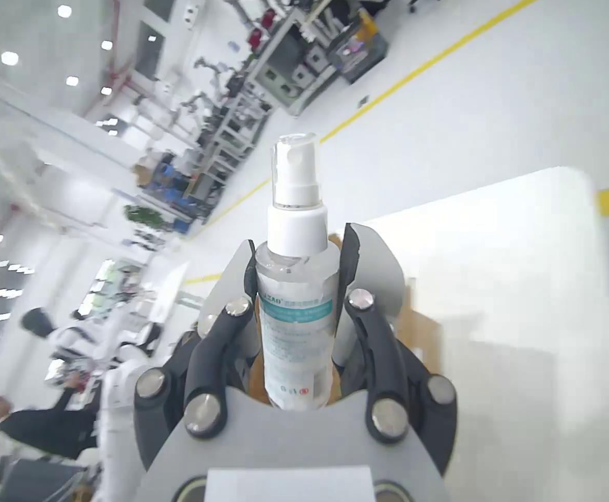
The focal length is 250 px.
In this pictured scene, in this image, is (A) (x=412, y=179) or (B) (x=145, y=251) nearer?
(A) (x=412, y=179)

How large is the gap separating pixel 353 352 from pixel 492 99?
188.7 cm

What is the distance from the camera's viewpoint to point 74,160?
14.439 feet

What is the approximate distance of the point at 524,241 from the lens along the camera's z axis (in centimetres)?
37.0

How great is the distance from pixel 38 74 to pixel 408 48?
5.70m

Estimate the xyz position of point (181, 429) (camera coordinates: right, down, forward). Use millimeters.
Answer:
(-29, 41, 55)

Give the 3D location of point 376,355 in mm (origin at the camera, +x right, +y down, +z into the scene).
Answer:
(20, 31, 72)

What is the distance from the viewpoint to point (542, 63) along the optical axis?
1192 millimetres

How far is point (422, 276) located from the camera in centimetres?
48.7

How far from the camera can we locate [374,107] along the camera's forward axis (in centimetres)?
225.1

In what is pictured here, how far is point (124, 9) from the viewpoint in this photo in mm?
4227

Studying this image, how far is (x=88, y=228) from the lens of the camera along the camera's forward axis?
5735 millimetres

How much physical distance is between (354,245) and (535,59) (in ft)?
6.47

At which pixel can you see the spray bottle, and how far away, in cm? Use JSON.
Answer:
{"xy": [296, 314], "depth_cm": 10.8}

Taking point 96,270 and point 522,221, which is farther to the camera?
point 96,270

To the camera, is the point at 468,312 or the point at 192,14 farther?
the point at 192,14

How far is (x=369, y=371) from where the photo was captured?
7.0cm

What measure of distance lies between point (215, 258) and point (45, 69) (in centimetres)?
435.6
